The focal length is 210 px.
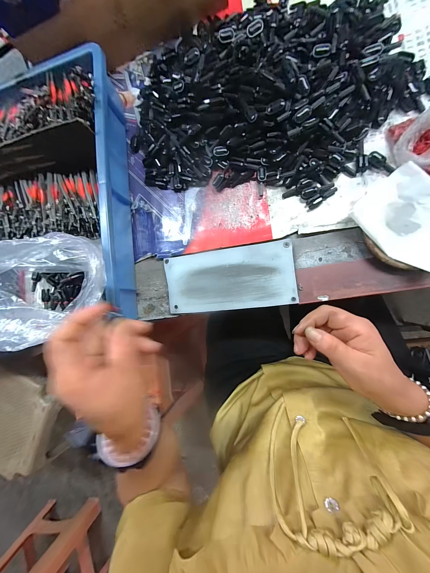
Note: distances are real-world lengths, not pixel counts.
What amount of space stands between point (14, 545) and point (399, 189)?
2005 millimetres

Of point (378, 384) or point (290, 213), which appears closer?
point (378, 384)

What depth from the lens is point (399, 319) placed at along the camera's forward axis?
82.4cm

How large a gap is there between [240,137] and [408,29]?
26.7cm

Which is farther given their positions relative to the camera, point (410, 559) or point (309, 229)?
point (309, 229)

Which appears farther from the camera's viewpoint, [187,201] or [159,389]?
[159,389]

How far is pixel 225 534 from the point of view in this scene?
0.19 metres

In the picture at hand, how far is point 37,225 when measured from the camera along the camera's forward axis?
33.7 centimetres

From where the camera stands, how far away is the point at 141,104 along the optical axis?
1.212ft

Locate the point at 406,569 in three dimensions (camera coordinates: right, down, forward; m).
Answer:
(0.136, 0.201, 0.147)

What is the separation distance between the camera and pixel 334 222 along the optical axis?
29.3 centimetres

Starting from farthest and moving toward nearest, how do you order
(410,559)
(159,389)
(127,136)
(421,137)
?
1. (159,389)
2. (127,136)
3. (421,137)
4. (410,559)

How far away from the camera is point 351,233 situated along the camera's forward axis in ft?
0.95

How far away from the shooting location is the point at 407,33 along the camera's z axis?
0.28 m

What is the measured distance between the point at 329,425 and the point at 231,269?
0.24 m

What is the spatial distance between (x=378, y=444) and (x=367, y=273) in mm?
197

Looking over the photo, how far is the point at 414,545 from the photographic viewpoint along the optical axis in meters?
0.15

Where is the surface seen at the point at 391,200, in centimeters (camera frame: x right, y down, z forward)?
(22.8, -11.2, 26.9)

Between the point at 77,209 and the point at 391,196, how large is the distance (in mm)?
449

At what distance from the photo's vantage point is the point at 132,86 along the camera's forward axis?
1.232 ft

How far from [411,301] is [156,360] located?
38.22 inches

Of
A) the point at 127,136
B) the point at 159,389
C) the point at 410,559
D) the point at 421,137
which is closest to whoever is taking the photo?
the point at 410,559

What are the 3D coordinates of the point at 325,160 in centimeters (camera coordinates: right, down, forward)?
(15.6, -17.8, 29.2)
